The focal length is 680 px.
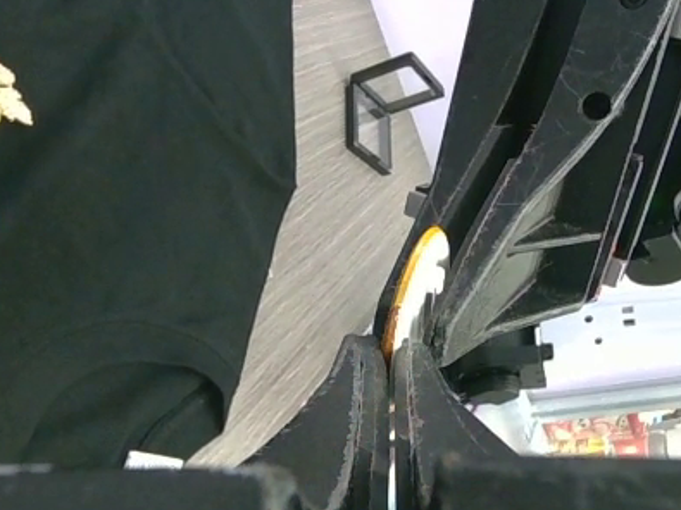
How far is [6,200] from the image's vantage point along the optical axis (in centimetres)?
33.3

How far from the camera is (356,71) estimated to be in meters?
0.686

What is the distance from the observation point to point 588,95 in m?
0.176

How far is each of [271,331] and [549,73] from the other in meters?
0.330

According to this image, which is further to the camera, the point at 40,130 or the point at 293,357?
the point at 293,357

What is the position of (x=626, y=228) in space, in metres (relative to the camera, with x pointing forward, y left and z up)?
(0.214, -0.094, 0.009)

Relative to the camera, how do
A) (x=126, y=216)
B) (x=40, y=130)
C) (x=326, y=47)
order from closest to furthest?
(x=40, y=130) → (x=126, y=216) → (x=326, y=47)

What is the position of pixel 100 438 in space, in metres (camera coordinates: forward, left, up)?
(0.344, 0.118, -0.091)

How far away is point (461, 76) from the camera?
191 millimetres

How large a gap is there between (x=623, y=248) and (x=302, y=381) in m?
0.324

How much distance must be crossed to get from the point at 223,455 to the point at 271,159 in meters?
0.213

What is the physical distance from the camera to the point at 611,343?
493 millimetres

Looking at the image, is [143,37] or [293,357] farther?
[293,357]

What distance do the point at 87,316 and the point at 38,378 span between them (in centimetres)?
4.1

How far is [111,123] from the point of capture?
39.4 centimetres

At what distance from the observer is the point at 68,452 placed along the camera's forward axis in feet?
1.080

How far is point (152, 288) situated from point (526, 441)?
625 mm

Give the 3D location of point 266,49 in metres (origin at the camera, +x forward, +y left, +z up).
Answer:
(0.547, 0.058, 0.164)

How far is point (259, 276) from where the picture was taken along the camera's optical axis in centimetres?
47.2

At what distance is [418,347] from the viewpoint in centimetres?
13.2

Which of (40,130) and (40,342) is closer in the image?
(40,342)

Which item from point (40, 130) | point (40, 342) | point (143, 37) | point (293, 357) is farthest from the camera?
point (293, 357)

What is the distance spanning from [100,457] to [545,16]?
287 mm
